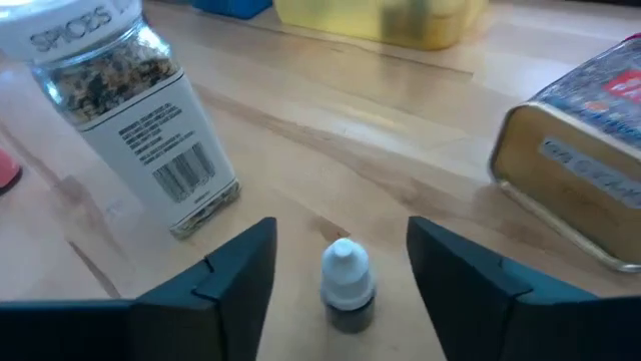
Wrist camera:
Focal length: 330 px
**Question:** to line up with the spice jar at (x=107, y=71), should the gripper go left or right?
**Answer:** left

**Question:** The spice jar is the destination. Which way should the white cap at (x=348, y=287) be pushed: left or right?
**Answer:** left

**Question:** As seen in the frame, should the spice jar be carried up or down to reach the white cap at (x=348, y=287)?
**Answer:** down

